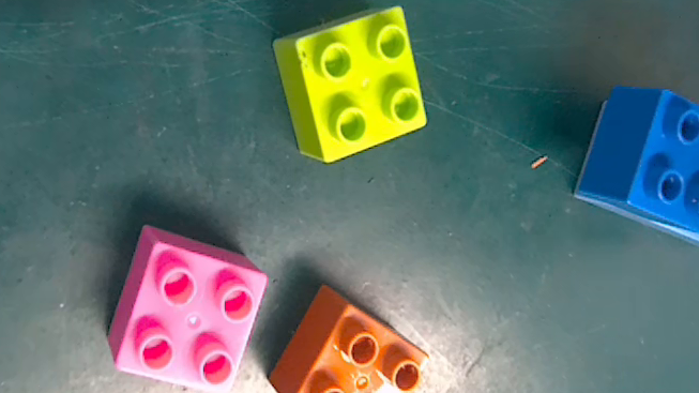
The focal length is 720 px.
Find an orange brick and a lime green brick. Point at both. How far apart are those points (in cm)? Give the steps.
Orange brick: pixel (346, 368), depth ~ 19.6 cm
Lime green brick: pixel (350, 81), depth ~ 18.7 cm
Offset across the image ~ 7.3 cm
Depth offset = 19.6 - 18.7 = 0.9 cm
Total distance = sqrt(offset across the image**2 + depth offset**2) = sqrt(7.3**2 + 0.9**2) = 7.4 cm
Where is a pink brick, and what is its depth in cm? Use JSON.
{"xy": [191, 308], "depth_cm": 18.1}
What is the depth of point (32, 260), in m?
0.185
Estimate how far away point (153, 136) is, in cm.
19.1
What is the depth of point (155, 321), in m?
0.178
